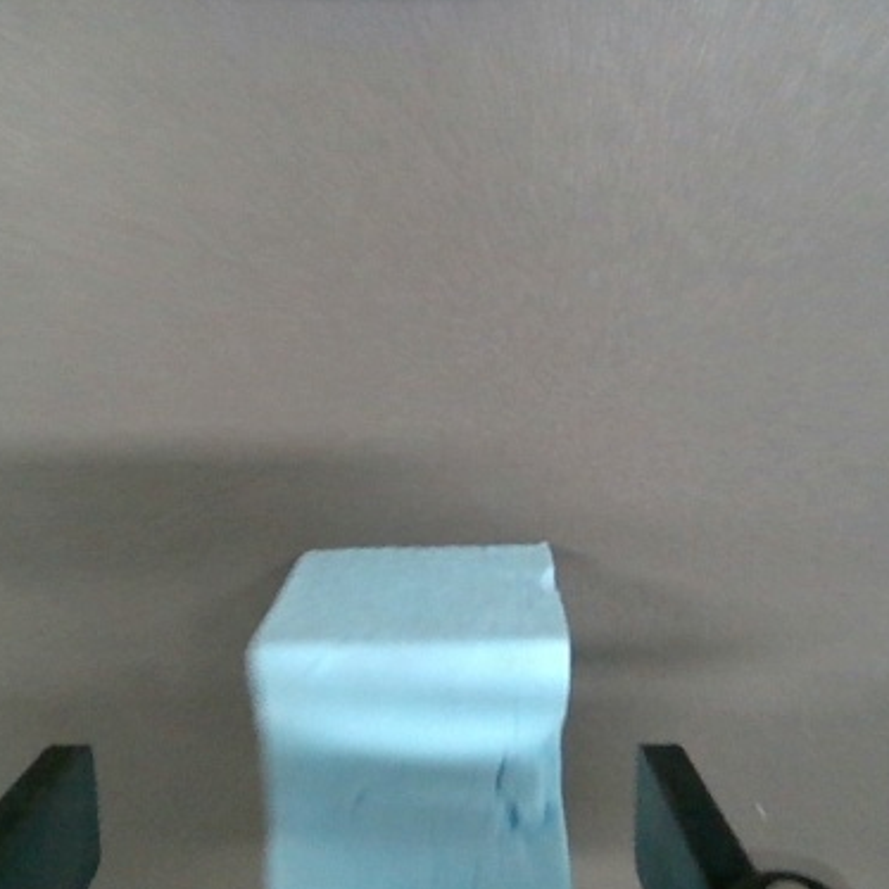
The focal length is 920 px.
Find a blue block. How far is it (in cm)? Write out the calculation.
Location: (410, 669)
Opposite edges: (265, 753), (560, 750)
Size in pixels = √((560 − 265)² + (753 − 750)²) = 295 px
True size ≈ 5.1 cm
Depth = focal length × true size ÷ size in pixels = 920 × 5.1 ÷ 295 = 15.9 cm
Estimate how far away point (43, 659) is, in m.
0.23
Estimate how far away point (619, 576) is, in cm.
22.0
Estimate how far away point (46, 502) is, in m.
0.23
